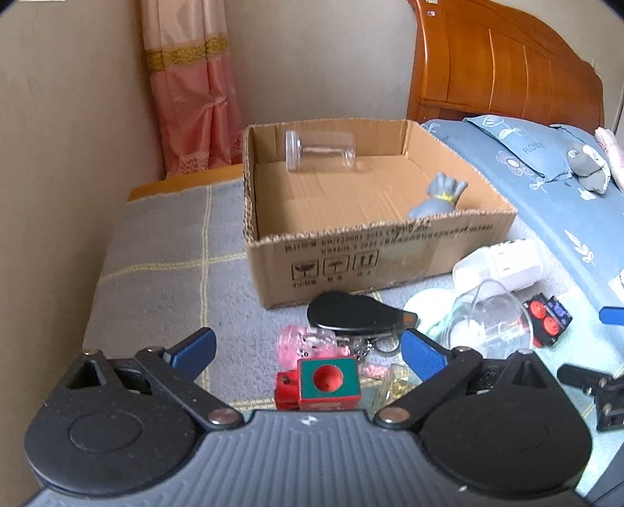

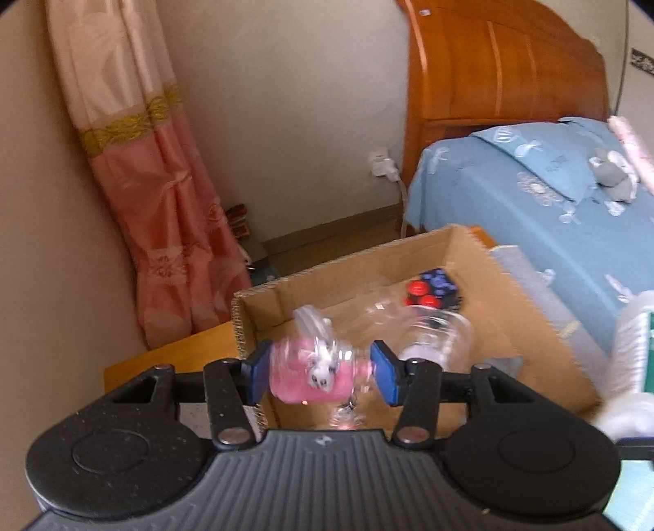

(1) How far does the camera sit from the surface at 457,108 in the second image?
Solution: about 81.2 cm
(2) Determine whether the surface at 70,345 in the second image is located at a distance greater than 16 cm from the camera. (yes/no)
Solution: yes
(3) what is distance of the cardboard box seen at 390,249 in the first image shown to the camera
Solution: about 21.8 cm
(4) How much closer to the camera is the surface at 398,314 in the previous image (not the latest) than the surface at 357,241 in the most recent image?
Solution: 101.7 cm
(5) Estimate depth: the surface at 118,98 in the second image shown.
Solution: about 36.1 cm
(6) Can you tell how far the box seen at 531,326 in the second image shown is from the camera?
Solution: about 23.0 cm
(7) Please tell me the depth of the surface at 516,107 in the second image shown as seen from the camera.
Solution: about 88.2 cm
